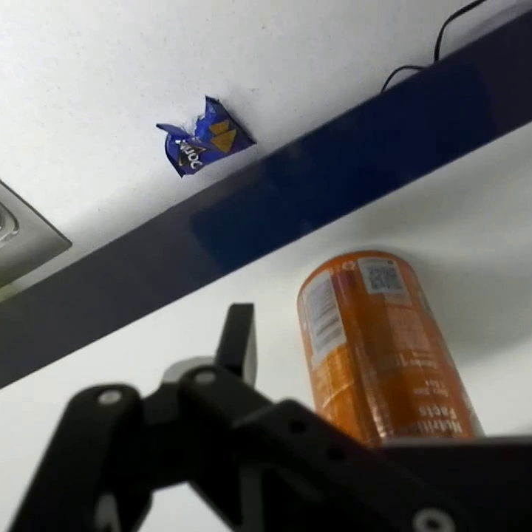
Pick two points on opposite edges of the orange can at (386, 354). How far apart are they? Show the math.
Real size ≈ 5.5 cm
Endpoints: (312, 385), (441, 333)
Apparent size = √((441 − 312)² + (385 − 333)²) = 139 px
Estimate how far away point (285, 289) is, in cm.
23.8
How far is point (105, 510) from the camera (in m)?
0.084
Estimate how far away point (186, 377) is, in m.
0.117
